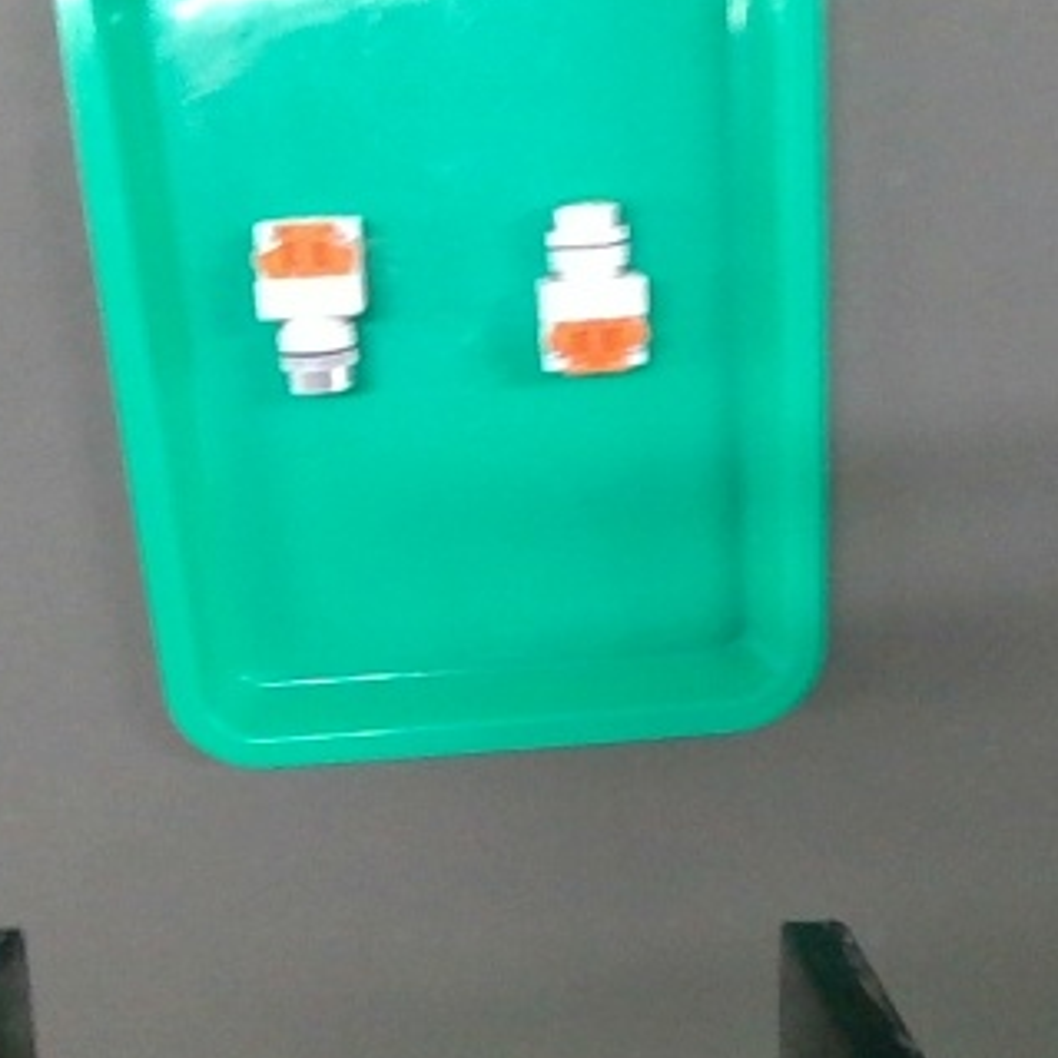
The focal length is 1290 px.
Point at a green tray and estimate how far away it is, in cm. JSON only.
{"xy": [475, 552], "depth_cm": 52.7}
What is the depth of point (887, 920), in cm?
58.1
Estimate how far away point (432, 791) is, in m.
0.558
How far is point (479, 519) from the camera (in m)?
0.523
